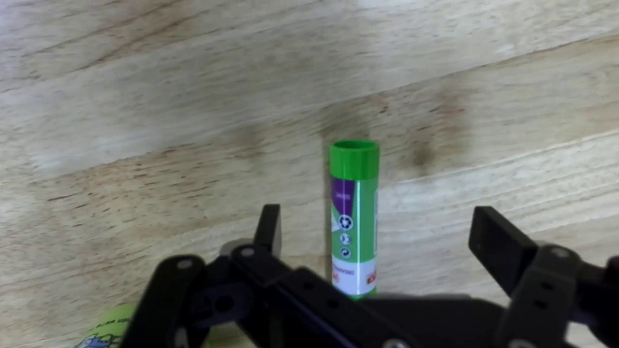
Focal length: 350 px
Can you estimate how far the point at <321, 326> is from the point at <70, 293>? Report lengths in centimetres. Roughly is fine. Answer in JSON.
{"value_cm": 22}
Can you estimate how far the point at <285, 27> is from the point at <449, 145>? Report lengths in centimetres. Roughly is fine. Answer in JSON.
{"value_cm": 11}
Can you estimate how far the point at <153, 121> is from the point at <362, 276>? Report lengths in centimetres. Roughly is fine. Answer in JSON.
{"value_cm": 14}
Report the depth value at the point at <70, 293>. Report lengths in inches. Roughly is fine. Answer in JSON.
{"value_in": 9}
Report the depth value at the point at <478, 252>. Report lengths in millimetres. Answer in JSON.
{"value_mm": 154}
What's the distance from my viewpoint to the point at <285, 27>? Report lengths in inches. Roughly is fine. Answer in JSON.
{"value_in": 7}
